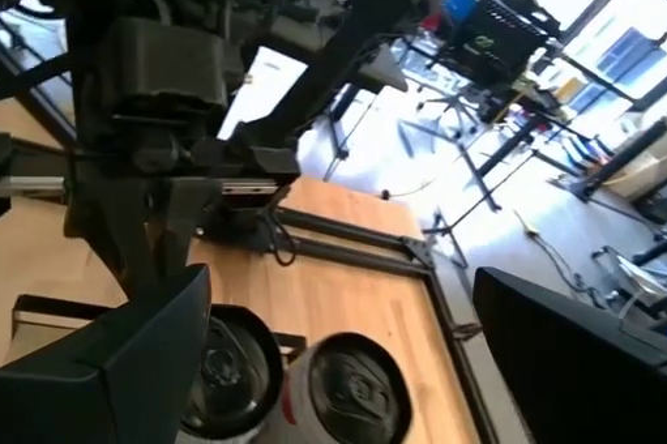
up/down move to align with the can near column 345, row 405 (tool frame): Down: 8.5 centimeters.
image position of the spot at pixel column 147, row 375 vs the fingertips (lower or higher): Lower.
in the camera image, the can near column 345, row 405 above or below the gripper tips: Below.
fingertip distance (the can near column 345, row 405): 9.5 centimeters.
